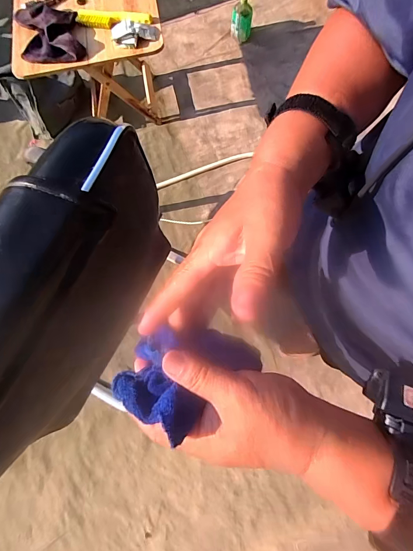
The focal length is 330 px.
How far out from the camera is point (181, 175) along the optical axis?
1.353 m

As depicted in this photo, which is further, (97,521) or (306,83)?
(97,521)

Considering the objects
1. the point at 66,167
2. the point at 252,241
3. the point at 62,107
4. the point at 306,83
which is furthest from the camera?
the point at 62,107

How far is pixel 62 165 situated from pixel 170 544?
124.2 cm

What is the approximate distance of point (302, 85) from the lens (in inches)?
10.50

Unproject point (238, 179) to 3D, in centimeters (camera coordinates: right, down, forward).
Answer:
(14.1, -43.0, 136.0)

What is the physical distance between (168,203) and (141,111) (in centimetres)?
40.4

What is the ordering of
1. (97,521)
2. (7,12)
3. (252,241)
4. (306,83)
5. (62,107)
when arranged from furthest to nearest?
(7,12), (62,107), (97,521), (306,83), (252,241)

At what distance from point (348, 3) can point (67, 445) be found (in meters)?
1.394

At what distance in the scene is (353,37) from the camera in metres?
0.257

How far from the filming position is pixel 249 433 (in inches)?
9.79

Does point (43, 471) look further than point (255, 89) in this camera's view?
No

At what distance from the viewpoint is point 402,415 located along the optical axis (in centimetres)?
26.5

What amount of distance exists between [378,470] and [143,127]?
1476 millimetres

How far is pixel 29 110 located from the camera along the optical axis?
4.284 feet

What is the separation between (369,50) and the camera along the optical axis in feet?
0.819

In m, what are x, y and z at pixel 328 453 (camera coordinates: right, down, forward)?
(0.086, 0.119, 0.249)

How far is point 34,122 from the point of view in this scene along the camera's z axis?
134.4 cm

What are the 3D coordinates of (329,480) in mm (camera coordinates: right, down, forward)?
(87, 136, 251)

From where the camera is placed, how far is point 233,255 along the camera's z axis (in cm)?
23.7

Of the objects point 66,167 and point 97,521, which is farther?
point 97,521

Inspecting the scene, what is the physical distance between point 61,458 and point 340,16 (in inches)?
54.90

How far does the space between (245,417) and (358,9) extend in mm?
330
